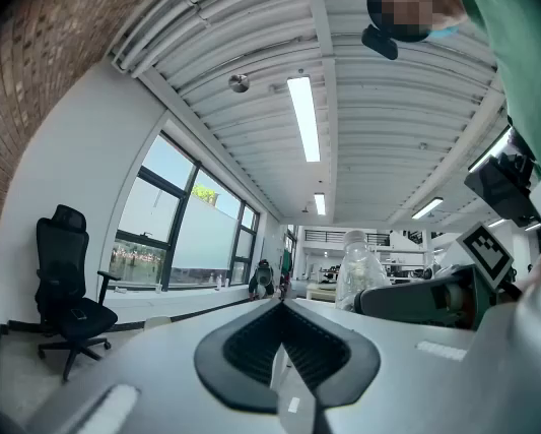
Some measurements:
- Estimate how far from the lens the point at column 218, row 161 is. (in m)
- Roughly 2.59m
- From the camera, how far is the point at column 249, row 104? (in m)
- Roughly 1.69m
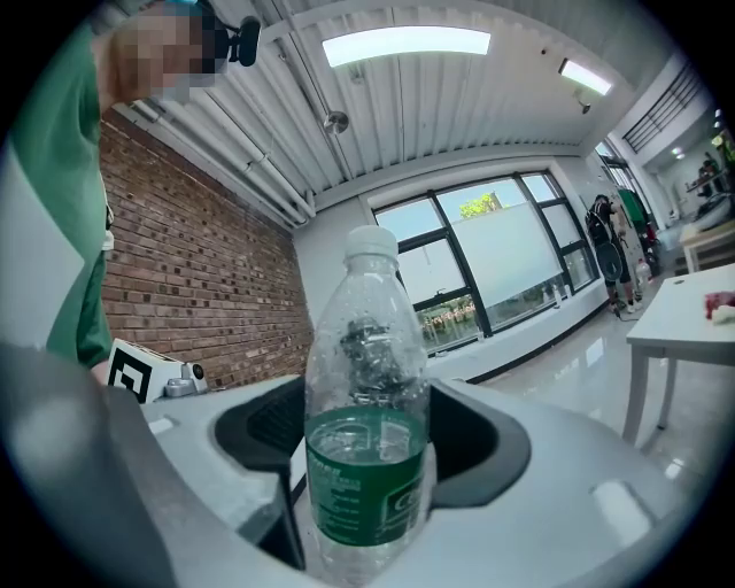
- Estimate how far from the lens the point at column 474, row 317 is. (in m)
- Roughly 2.02m
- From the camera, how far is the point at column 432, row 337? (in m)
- Roughly 2.09m
